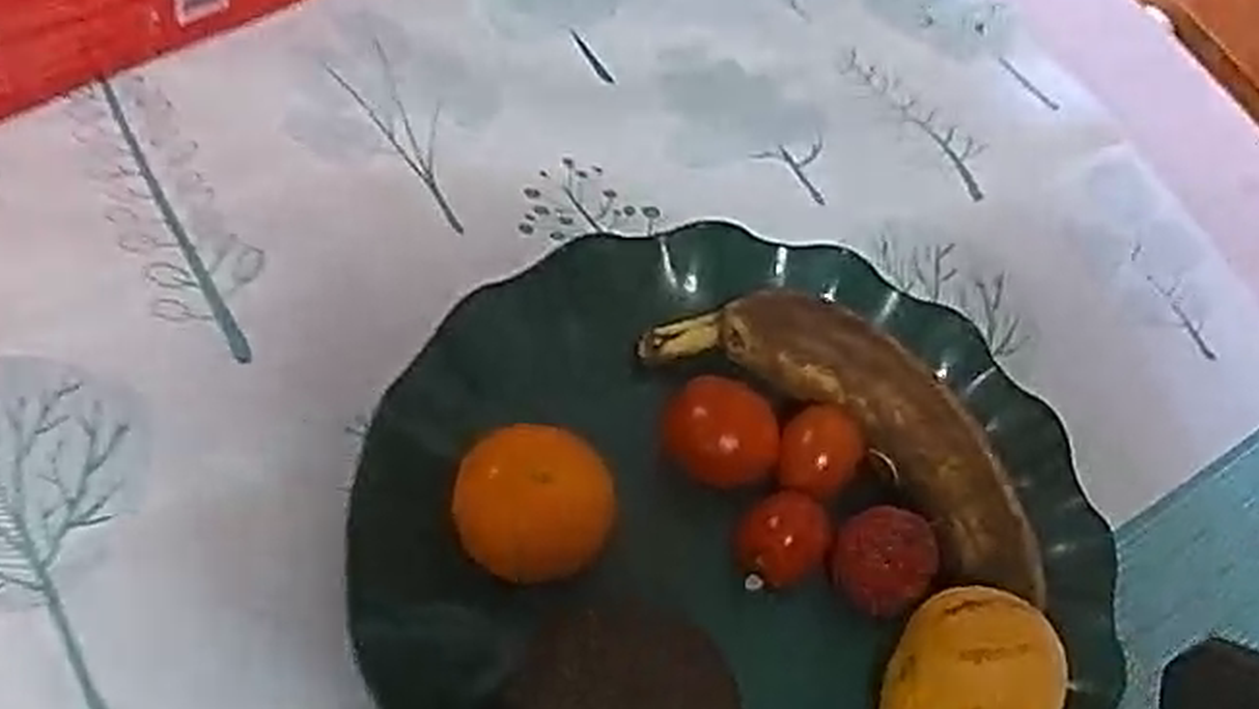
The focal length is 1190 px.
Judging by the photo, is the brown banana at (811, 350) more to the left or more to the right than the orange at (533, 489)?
right
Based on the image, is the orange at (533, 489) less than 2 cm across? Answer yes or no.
no
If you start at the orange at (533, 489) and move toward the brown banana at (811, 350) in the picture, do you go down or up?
up
